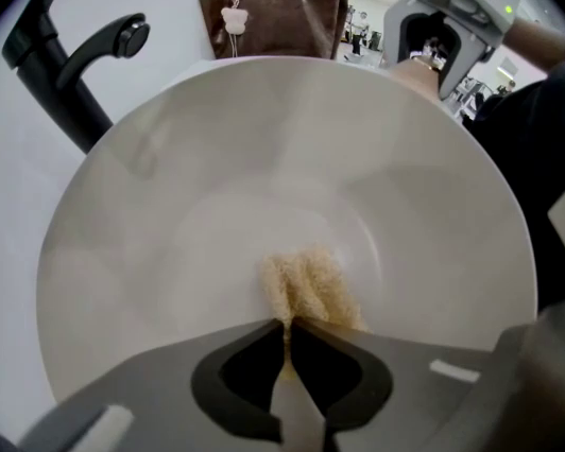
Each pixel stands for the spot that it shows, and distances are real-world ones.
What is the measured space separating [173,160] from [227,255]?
9.8 cm

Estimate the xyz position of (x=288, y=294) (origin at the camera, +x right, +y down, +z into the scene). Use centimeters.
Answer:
(0.4, 5.0, 11.0)

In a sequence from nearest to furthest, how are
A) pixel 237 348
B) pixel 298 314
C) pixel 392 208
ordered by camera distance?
1. pixel 237 348
2. pixel 298 314
3. pixel 392 208

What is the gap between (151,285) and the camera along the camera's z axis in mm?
108

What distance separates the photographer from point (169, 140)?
0.12 metres

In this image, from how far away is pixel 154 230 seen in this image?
0.12 m

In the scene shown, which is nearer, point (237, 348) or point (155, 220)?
point (237, 348)

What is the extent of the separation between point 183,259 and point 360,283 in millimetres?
151

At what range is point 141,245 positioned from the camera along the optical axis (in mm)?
112

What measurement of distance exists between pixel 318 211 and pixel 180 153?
133 millimetres

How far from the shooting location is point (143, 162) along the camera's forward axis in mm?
111

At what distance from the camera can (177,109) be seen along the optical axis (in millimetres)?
112

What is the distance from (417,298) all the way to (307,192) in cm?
14.2

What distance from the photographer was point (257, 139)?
0.445ft

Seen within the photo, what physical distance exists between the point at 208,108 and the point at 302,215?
0.13 metres

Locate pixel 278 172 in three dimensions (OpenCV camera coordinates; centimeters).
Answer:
(-0.3, -4.8, 14.0)

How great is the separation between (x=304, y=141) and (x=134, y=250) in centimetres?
17.8

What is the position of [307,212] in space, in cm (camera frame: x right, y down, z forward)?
(2.1, -1.1, 13.6)

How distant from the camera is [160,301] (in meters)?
0.11

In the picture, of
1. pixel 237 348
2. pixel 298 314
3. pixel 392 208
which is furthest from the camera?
pixel 392 208

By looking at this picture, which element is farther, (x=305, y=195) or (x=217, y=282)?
(x=305, y=195)

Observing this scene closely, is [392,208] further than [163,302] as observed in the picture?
Yes

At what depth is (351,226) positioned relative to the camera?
0.13 metres
